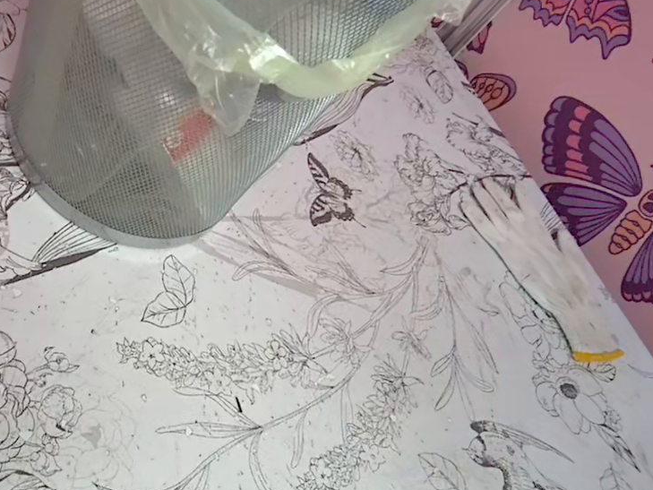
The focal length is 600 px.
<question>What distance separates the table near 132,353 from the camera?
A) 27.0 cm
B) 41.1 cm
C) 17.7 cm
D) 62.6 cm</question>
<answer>B</answer>
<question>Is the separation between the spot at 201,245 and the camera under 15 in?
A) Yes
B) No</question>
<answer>B</answer>
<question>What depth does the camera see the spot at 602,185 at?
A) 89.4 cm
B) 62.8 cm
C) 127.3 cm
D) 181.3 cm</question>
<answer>A</answer>
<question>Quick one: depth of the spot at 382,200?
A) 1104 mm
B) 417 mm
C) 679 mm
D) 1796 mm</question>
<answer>C</answer>
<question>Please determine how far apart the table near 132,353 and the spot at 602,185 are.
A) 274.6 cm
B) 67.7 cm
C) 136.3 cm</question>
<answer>B</answer>
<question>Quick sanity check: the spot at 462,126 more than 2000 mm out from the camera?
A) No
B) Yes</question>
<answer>A</answer>
